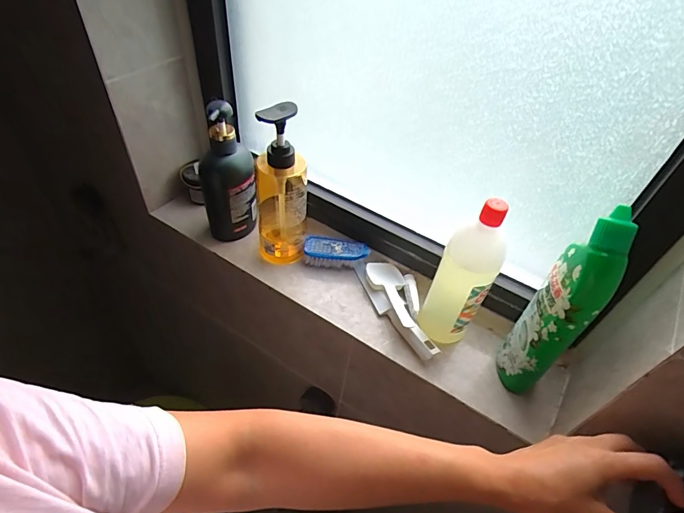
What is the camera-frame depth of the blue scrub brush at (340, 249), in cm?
61.5
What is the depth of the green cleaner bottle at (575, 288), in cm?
43.3
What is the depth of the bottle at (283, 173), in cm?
55.8
